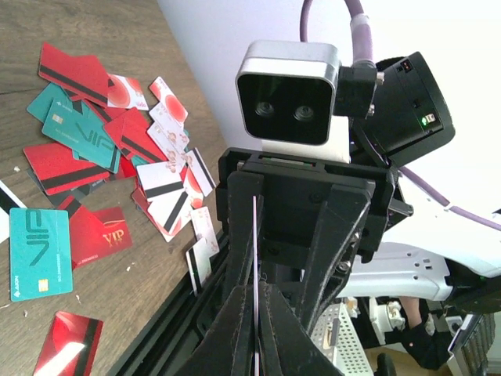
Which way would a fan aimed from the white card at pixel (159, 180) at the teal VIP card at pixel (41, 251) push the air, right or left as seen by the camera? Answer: Left
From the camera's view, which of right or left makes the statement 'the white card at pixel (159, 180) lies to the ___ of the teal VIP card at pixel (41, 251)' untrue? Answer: Left
